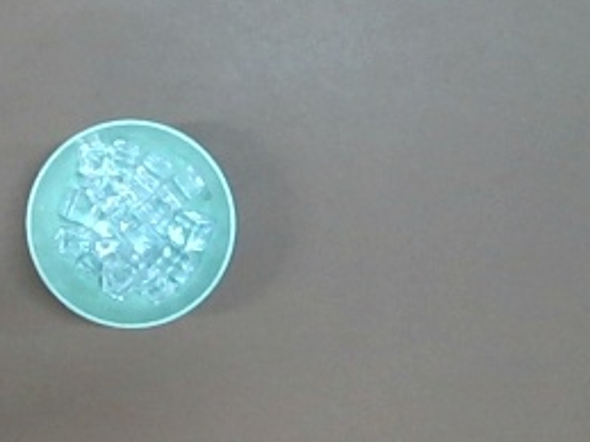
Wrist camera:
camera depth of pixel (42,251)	57 cm
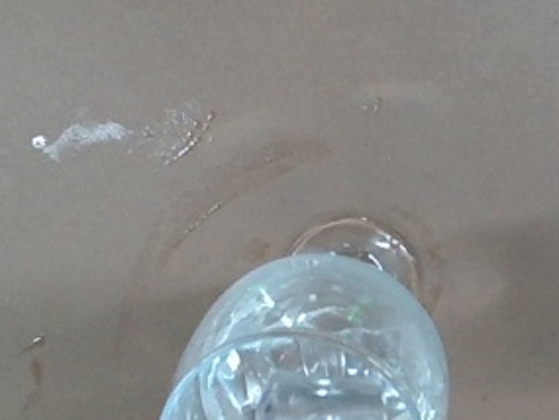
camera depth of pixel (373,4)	35 cm
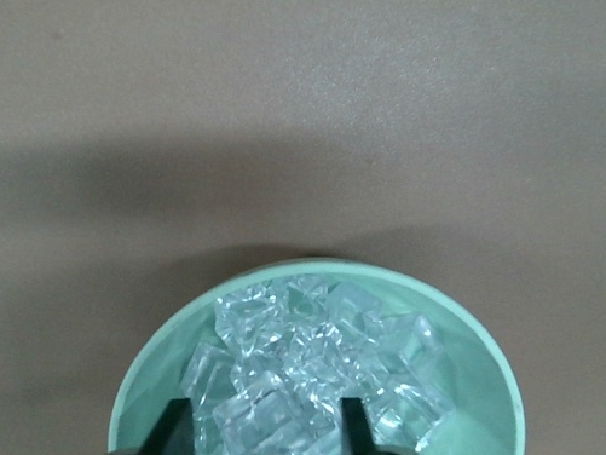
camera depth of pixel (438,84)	18 cm
